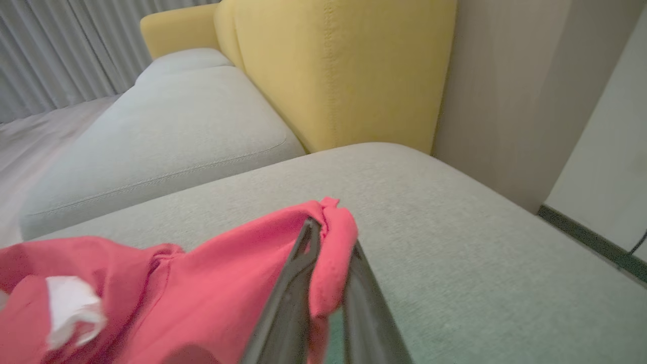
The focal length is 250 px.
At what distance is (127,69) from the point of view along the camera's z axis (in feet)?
8.729

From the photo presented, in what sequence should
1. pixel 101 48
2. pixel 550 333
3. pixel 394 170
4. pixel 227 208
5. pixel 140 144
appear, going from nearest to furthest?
pixel 550 333
pixel 227 208
pixel 394 170
pixel 140 144
pixel 101 48

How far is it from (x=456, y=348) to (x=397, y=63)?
47.3 centimetres

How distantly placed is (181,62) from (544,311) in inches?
75.82

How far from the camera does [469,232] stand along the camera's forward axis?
23.6 centimetres

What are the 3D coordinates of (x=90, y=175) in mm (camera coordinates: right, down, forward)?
(-432, -49, 446)

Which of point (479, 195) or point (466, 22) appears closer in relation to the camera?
point (479, 195)

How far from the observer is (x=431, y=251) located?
8.61 inches

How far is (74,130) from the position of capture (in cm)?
185.9

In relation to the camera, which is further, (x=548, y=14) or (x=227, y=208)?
(x=548, y=14)

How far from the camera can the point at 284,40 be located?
56.4 cm

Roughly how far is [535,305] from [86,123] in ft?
9.426

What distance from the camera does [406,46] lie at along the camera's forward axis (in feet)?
1.488

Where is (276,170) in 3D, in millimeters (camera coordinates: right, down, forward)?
(-65, -44, 344)

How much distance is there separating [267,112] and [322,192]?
1.405 feet

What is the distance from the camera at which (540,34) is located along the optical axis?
1.262 feet

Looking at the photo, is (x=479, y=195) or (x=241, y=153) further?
(x=241, y=153)

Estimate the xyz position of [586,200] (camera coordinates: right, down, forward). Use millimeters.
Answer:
(663, -3, 603)

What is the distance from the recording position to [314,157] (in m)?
0.382

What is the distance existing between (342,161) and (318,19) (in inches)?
10.26

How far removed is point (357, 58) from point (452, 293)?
41.1 centimetres

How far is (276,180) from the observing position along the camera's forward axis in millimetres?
324

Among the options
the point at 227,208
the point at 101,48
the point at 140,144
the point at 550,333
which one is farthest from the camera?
the point at 101,48
